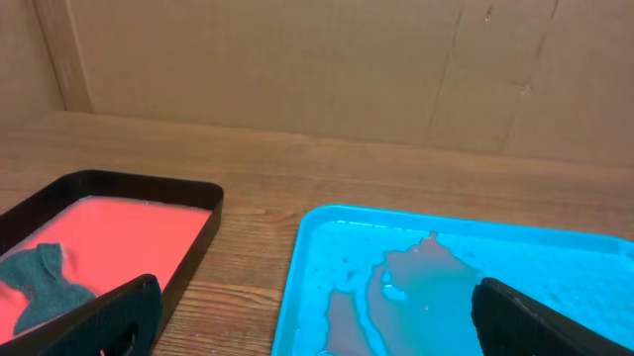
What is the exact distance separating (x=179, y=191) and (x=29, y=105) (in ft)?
1.527

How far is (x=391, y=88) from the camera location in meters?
0.576

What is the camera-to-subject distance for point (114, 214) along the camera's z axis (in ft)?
1.181

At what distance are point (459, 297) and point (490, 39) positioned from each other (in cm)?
43.1

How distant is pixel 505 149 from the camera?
0.611 m

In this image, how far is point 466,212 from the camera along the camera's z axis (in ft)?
1.423

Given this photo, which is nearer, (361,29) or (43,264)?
(43,264)

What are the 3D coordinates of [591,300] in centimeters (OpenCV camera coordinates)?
(27.0, 12.0, 31.4)

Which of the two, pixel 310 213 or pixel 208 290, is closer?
pixel 208 290

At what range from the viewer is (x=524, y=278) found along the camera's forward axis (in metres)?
0.332

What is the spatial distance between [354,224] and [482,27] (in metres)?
0.396

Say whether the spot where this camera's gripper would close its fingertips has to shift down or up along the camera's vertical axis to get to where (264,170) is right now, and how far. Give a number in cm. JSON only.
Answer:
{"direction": "up", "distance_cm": 4.6}

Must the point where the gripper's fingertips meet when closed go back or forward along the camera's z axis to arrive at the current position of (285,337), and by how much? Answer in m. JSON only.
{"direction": "forward", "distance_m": 0.152}

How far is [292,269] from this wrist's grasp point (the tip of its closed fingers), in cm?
21.2

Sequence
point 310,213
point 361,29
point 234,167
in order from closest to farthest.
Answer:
point 310,213, point 234,167, point 361,29

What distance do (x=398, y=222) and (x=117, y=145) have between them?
1.512 ft

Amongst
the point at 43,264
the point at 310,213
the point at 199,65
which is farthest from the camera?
the point at 199,65

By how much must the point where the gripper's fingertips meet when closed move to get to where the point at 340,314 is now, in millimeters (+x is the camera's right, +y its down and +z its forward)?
(21, 84, 183)

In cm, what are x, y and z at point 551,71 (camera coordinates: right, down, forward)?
(39.4, -18.1, 53.6)

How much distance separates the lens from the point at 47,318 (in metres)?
0.229

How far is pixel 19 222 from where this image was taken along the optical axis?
0.306m

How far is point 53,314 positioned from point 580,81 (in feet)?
2.474

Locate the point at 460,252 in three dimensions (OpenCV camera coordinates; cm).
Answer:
(16.0, 8.3, 35.9)

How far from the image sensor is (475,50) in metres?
0.533

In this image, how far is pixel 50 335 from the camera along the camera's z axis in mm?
59

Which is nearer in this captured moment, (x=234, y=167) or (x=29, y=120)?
(x=234, y=167)

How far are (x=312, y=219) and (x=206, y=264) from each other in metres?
0.124
